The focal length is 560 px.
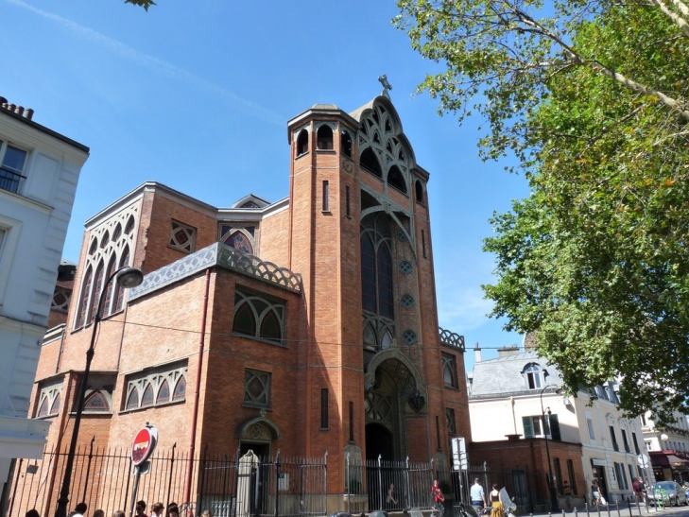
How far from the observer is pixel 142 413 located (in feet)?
62.3

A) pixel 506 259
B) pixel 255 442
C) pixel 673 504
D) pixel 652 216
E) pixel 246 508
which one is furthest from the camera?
pixel 673 504

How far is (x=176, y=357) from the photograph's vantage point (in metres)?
18.4

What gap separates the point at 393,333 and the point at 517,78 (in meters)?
14.2

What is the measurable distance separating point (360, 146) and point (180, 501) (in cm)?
1618

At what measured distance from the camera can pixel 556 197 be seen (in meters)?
12.9

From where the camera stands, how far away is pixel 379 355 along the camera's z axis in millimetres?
22061

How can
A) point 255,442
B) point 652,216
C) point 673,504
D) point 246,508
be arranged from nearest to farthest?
point 652,216 → point 246,508 → point 255,442 → point 673,504

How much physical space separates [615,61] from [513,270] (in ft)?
35.5

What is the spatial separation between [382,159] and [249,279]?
10.4 meters

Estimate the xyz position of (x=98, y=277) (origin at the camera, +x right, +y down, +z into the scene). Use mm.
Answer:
(-11553, 888, 26542)

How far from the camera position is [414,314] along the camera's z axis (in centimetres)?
2578

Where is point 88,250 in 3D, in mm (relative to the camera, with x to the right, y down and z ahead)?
(-12758, -378, 28121)

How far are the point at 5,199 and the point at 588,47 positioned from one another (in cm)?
1529

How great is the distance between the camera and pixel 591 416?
38579 millimetres

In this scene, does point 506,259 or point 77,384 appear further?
point 506,259

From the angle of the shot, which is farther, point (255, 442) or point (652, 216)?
point (255, 442)

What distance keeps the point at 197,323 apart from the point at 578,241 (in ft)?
38.2

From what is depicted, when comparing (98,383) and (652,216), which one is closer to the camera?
(652,216)

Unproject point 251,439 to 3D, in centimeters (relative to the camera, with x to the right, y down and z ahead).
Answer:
(-293, 573, 1783)

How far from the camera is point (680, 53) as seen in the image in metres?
11.1

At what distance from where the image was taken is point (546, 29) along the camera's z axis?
11309 millimetres

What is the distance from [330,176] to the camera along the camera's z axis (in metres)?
23.0
